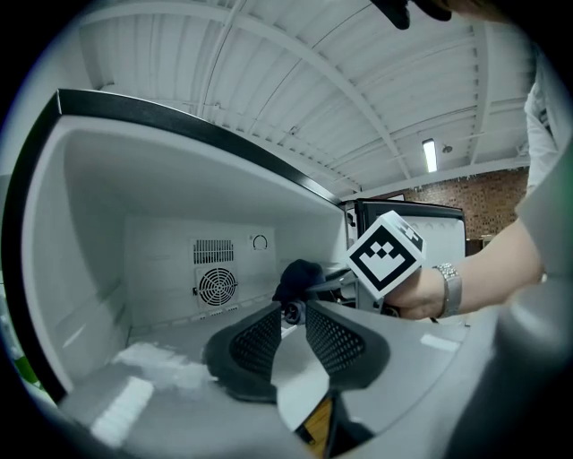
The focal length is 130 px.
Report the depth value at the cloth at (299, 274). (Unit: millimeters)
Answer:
Around 227 mm
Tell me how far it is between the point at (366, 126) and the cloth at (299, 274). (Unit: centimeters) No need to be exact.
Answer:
Around 256 cm
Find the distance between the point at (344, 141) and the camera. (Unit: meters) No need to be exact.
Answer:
Around 2.08 m
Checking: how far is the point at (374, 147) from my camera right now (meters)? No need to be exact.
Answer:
Around 2.11 m
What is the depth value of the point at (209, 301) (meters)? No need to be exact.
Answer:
Around 0.23 m
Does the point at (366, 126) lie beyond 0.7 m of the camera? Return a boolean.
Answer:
True
